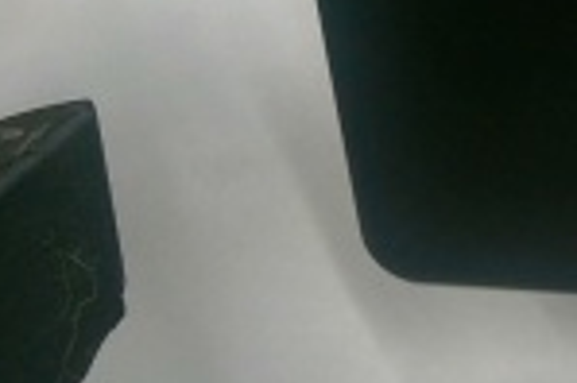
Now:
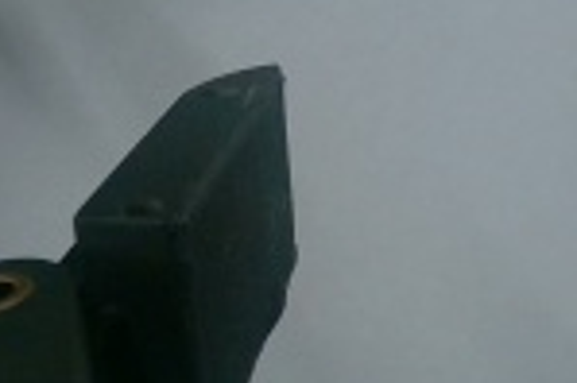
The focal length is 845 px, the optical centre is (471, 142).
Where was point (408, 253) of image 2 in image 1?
out of view
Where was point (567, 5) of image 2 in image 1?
out of view
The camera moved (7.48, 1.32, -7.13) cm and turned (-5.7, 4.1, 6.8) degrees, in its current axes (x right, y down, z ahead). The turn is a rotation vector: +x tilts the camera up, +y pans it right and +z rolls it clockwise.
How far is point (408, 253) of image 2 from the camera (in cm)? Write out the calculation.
Match in image 1: out of view, so can't triangulate
Depth by eye: about 24.3 cm
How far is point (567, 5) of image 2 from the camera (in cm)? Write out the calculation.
Match in image 1: out of view, so can't triangulate
Depth by eye: about 26.9 cm
